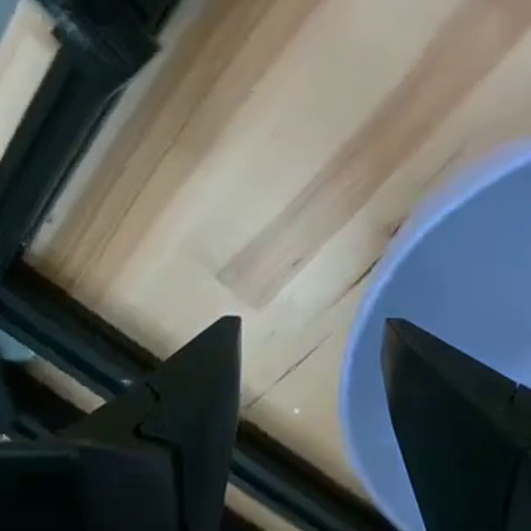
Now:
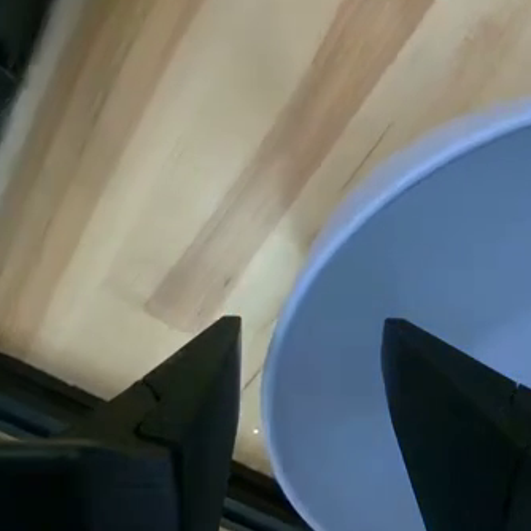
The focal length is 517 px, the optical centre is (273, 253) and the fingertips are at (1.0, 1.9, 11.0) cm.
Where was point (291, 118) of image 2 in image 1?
[386, 114]
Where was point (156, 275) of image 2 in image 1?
[234, 246]
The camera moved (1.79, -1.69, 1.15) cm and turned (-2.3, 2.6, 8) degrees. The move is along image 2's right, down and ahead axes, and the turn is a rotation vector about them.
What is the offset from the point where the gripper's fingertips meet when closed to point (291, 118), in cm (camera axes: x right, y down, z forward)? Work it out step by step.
Same point in image 1: (386, 114)
Lens distortion: small
Corrected for the turn = (386, 114) rotated by (2.3, -2.6, -8) degrees = (341, 80)
Disparity in x = 341 - 291 = 50 px
Pixels from centre = 341 - 273 = 68 px
Depth = (focal length * move right - pixels from centre * move ahead) / disparity = (517 * 1.79 - 68 * 1.15) / 50 = (925.43 - 78.2) / 50 = 847.23 / 50 = 16.9 cm
Right of the camera = (x - centre x) * depth / focal length = (291 - 273) * 16.9 / 517 = 0.6 cm
Down from the camera = (y - centre y) * depth / focal length = (118 - 253) * 16.9 / 517 = -4.4 cm
From the fingertips = (right, down, depth) - fingertips = (0.6, -4.4, 16.9) - (1.0, 1.9, 11.0) = (-0.4, -6.3, 5.9) cm
Would closing now pinch that exact spot? no
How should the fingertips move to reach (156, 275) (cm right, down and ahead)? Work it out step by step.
Same point in image 1: (234, 246)
Lens distortion: small
Corrected for the turn = (234, 246) rotated by (2.3, -2.6, -8) degrees = (208, 232)
Disparity in x = 208 - 156 = 52 px
Pixels from centre = 208 - 273 = -65 px
Depth = (focal length * move right - pixels from centre * move ahead) / disparity = (517 * 1.79 - (-65) * 1.15) / 52 = (925.43 - (-74.75)) / 52 = 1000.18 / 52 = 19.2 cm
Right of the camera = (x - centre x) * depth / focal length = (156 - 273) * 19.2 / 517 = -4.3 cm
Down from the camera = (y - centre y) * depth / focal length = (275 - 253) * 19.2 / 517 = 0.8 cm
From the fingertips = (right, down, depth) - fingertips = (-4.3, 0.8, 19.2) - (1.0, 1.9, 11.0) = (-5.3, -1.1, 8.2) cm
Would closing now pinch that exact spot? no
